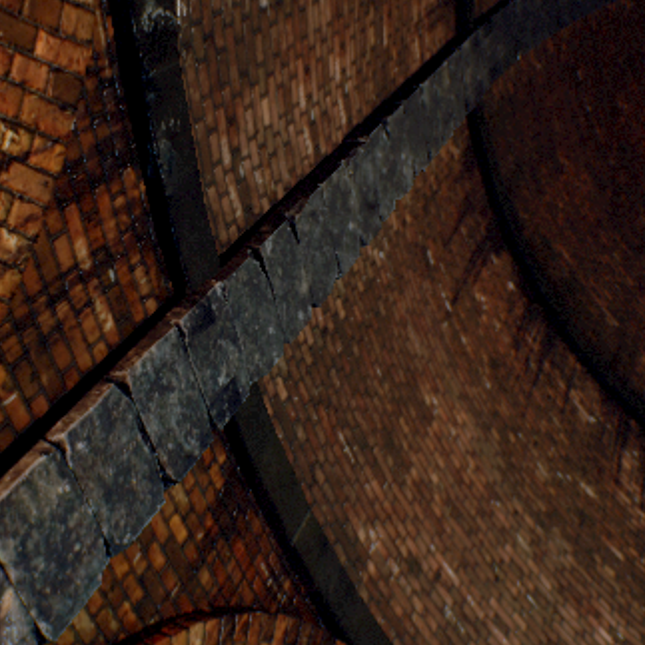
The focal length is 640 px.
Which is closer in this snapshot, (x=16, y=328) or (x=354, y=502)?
(x=16, y=328)

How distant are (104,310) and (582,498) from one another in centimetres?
599

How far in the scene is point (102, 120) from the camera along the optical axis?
2405 millimetres

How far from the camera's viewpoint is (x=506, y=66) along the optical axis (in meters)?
7.55

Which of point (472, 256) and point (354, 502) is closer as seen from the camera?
point (354, 502)

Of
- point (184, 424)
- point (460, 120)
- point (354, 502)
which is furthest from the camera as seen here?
point (460, 120)

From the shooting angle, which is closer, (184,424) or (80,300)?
(80,300)

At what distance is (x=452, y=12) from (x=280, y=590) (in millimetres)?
5499

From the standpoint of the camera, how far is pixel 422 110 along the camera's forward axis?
17.7 ft

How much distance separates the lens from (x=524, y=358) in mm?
7417

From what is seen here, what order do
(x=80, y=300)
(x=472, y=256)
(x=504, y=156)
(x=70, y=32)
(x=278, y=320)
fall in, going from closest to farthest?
(x=70, y=32) → (x=80, y=300) → (x=278, y=320) → (x=472, y=256) → (x=504, y=156)

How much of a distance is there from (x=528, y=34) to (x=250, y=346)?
6.42m

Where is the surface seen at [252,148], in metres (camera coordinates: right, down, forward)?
(-0.40, -0.98, 3.52)

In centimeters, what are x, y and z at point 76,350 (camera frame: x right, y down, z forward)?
(-102, 12, 252)

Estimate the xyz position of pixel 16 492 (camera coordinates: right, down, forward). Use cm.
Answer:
(-106, 59, 211)

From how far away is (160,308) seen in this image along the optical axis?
296 cm

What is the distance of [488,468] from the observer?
6.25 metres

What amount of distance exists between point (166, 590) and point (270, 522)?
843 mm

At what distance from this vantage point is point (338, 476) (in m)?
4.53

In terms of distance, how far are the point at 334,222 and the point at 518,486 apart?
3644 millimetres

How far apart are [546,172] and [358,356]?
528 cm

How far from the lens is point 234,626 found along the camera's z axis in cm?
335

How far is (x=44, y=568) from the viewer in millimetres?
2261
